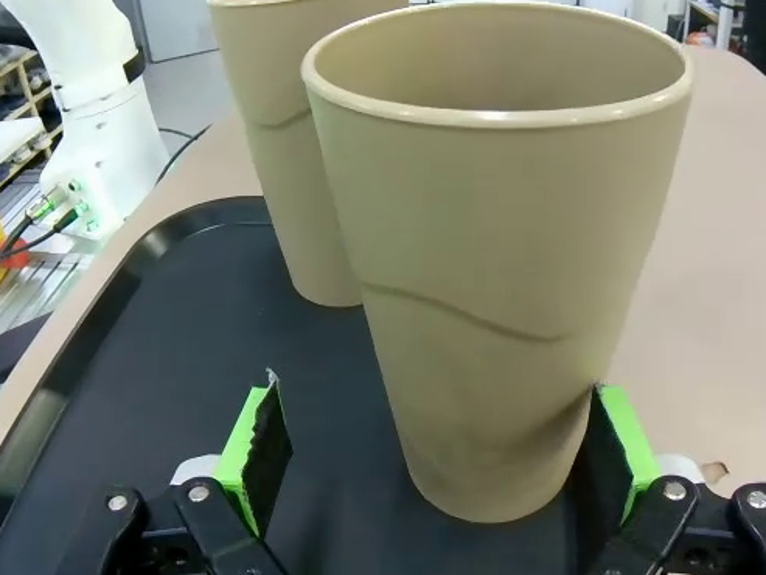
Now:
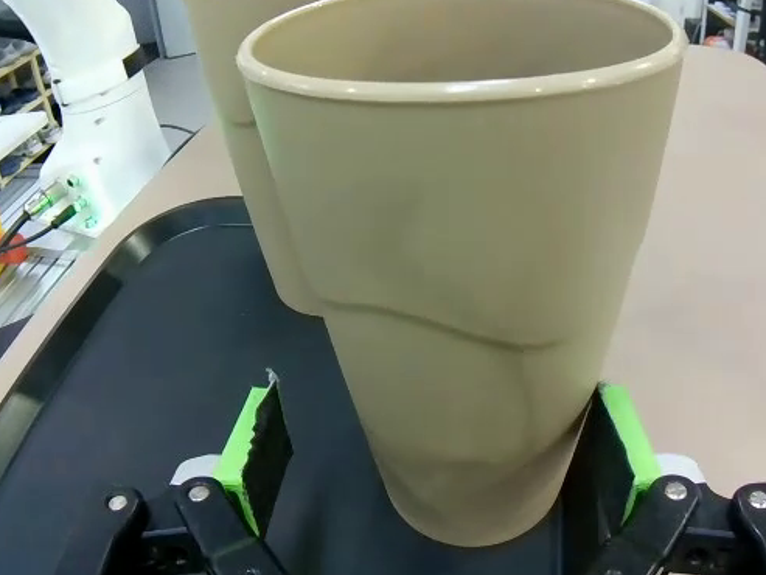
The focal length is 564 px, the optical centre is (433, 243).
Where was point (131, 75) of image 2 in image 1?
[131, 80]
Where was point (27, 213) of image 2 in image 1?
[29, 218]
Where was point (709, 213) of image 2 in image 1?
[697, 205]
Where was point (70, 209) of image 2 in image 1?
[72, 212]
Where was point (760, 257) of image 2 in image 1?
[746, 245]
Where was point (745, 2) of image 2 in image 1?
out of view
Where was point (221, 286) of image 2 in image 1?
[238, 282]
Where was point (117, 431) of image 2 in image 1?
[147, 421]
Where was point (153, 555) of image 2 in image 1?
on the gripper
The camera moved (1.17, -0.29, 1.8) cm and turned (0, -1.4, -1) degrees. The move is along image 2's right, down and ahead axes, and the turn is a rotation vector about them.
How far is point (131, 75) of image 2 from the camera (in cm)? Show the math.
Same point in image 1: (131, 80)
Lens distortion: too large to triangulate
Depth ~ 53.7 cm
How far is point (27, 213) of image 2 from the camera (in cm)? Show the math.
Same point in image 1: (29, 218)
Lens distortion: too large to triangulate
Depth ~ 52.8 cm
